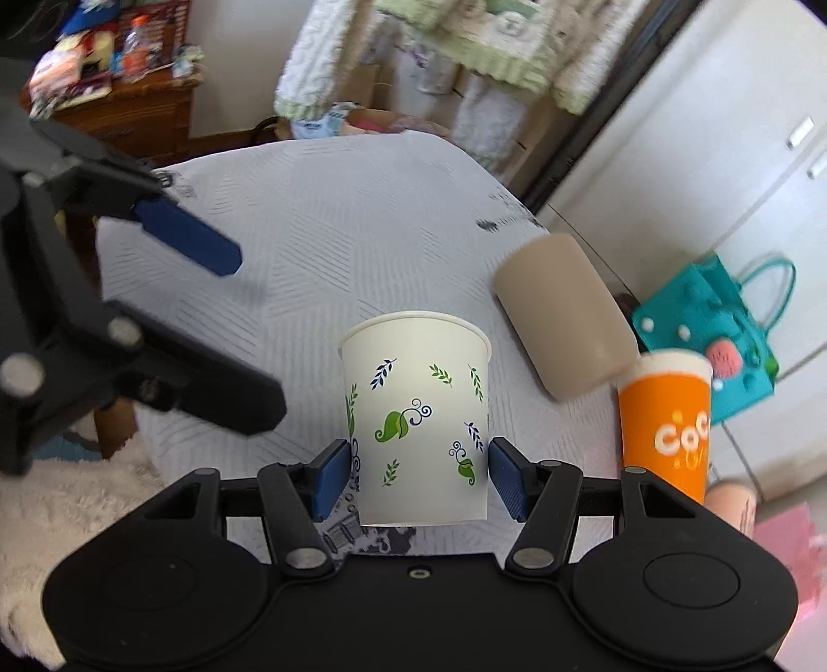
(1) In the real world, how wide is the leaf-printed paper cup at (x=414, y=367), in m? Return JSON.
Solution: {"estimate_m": 0.053}
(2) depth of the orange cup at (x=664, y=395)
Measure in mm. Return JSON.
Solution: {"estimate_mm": 242}
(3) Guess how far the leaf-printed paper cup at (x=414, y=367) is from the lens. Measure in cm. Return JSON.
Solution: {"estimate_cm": 13.5}
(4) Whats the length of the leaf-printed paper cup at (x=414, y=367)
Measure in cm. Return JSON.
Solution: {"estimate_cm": 7.5}
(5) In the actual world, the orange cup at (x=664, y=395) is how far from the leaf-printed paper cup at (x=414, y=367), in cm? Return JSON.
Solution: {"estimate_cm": 21.5}
